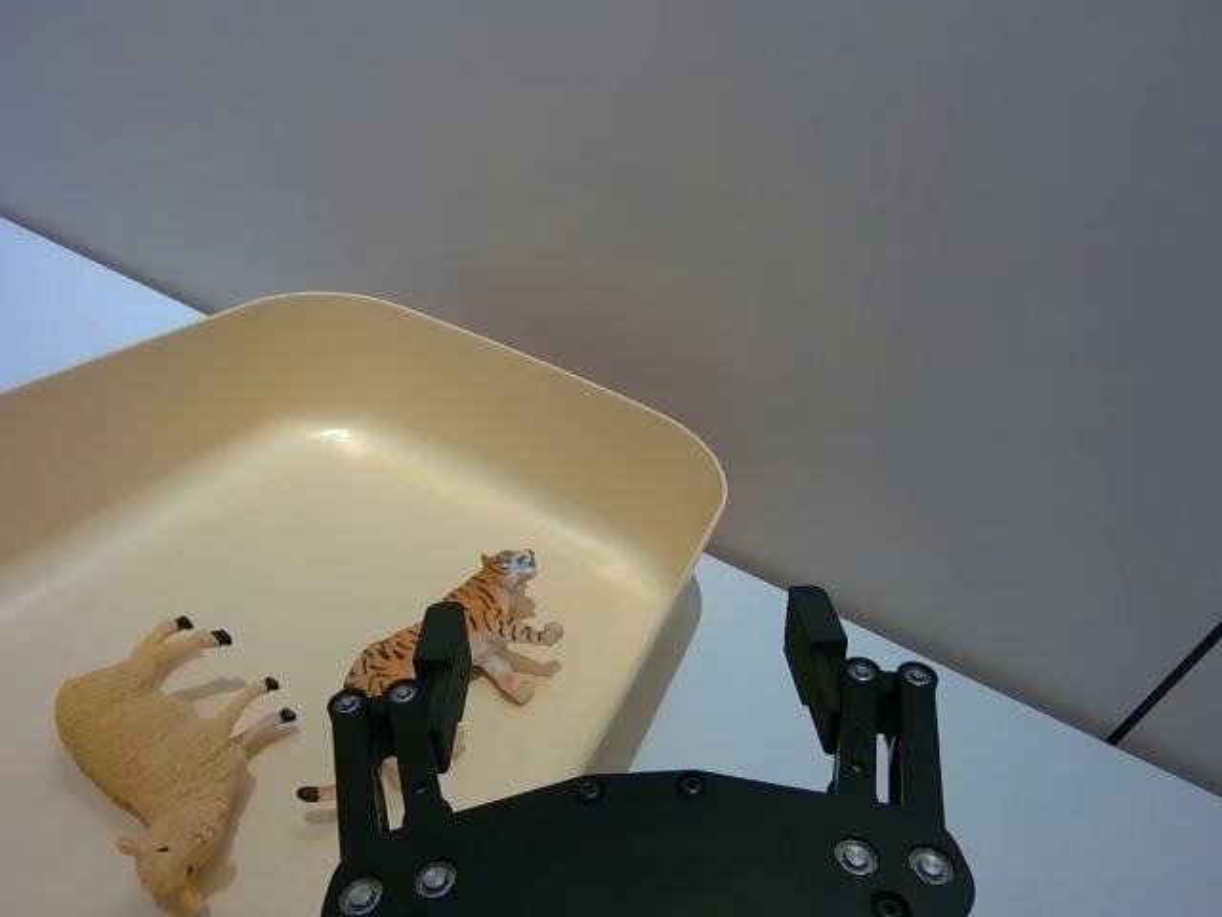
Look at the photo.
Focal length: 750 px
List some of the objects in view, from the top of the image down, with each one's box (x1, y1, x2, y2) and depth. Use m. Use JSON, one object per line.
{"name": "beige plastic tray", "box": [0, 294, 726, 917], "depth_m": 0.373}
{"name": "orange tiger figurine", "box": [296, 548, 563, 802], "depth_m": 0.319}
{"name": "tan sheep figurine", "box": [55, 617, 296, 911], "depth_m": 0.242}

